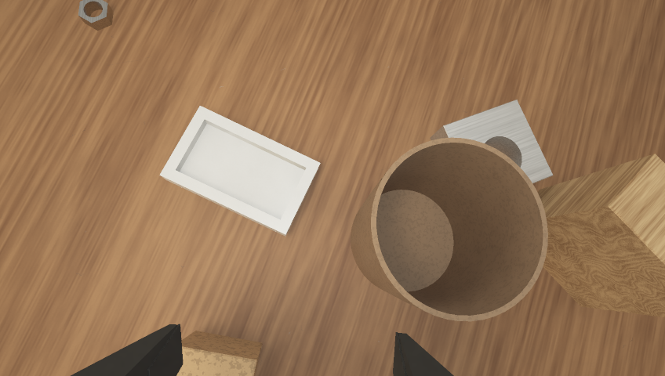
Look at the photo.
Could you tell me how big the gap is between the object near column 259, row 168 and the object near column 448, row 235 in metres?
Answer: 0.038
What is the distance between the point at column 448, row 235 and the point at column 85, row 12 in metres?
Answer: 0.311
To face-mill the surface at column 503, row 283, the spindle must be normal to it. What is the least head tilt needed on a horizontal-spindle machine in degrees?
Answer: 3
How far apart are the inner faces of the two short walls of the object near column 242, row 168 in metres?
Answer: 0.078
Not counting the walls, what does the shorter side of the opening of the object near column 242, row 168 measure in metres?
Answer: 0.040
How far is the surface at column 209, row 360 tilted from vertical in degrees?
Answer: 90
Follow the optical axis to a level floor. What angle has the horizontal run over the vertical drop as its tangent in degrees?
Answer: 13
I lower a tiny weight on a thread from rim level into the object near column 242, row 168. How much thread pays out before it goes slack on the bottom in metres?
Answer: 0.009
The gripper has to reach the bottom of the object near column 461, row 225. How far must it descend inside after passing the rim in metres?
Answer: 0.099
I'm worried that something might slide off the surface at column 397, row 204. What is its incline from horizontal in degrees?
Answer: 0
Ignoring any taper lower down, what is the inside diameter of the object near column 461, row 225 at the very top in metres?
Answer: 0.085
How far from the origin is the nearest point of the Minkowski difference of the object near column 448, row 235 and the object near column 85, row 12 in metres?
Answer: 0.229
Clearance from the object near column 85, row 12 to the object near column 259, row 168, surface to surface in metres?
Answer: 0.098
